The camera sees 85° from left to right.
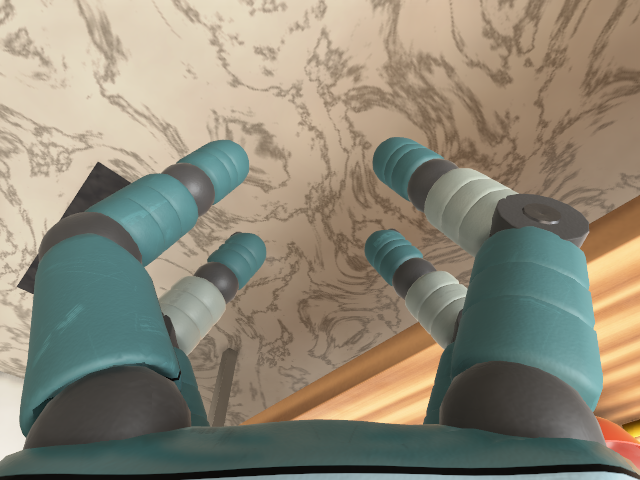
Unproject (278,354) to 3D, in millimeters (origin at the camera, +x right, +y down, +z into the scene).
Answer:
(-190, 524, 1599)

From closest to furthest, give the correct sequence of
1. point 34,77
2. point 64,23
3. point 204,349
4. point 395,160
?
1. point 395,160
2. point 64,23
3. point 34,77
4. point 204,349

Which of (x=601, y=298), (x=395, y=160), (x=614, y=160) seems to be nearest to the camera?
(x=395, y=160)

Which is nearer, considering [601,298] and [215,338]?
[601,298]

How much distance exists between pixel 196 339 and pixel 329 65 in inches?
34.98

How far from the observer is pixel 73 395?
43 millimetres

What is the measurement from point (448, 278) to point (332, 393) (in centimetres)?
33.8

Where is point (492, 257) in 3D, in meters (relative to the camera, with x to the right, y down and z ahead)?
(0.033, 0.003, 0.066)

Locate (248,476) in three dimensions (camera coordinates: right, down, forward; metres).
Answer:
(-0.006, 0.021, 0.032)

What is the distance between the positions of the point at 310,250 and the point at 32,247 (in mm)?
947

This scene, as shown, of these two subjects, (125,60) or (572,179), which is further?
(572,179)

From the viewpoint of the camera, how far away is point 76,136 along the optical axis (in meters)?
0.959

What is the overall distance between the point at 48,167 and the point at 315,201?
30.82 inches

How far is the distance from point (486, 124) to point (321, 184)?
0.488 meters

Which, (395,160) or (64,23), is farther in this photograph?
(64,23)

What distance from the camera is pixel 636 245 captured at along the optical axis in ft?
0.882

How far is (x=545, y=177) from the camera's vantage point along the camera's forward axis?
1066 millimetres

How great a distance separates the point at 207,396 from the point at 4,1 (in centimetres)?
169.9

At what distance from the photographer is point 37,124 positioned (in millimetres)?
937

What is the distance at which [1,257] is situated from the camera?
1215mm

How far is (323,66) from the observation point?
864mm

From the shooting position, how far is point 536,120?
3.142ft

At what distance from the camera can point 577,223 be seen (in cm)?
7.1
